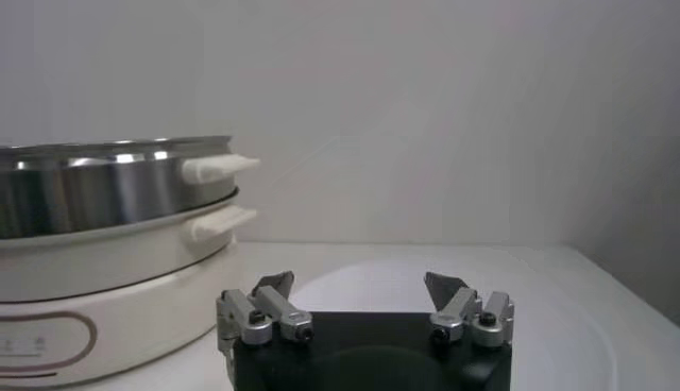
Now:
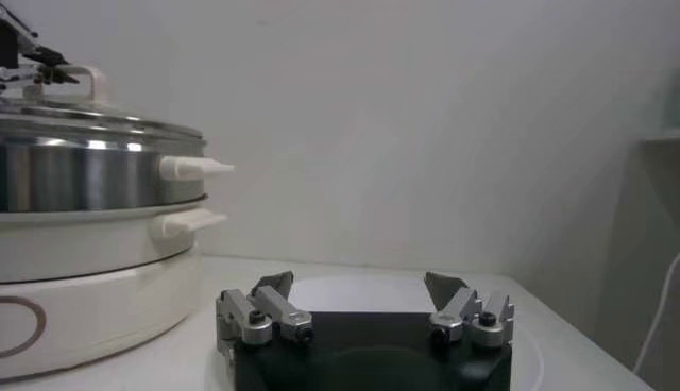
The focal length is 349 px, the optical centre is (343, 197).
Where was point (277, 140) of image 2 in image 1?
[307, 126]
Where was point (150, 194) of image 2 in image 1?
[178, 200]
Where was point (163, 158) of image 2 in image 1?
[184, 163]
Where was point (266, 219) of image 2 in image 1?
[302, 206]
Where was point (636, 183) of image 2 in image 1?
out of view
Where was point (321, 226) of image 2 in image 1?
[358, 210]
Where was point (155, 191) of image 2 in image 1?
[183, 196]
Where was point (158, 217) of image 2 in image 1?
[188, 222]
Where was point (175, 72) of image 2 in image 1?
[201, 67]
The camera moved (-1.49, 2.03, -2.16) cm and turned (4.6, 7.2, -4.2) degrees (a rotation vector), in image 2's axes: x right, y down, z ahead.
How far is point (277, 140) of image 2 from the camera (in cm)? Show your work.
Match in image 1: (307, 126)
Lens distortion: small
With the camera's turn undone = (307, 126) rotated by (-4.6, -7.2, 4.2) degrees = (267, 150)
Disparity in x = 267 − 277 = -10 px
Pixels from centre = 267 − 343 = -76 px
Depth = (focal length × move right − pixels from centre × move ahead) / disparity = (349 × (-1.49) − (-76) × (-2.16)) / (-10) = (-520.01 − 164.16) / (-10) = -684.17 / (-10) = 68.4 cm
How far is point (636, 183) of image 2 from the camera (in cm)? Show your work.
Match in image 1: out of view, so can't triangulate
Depth ≈ 64.9 cm
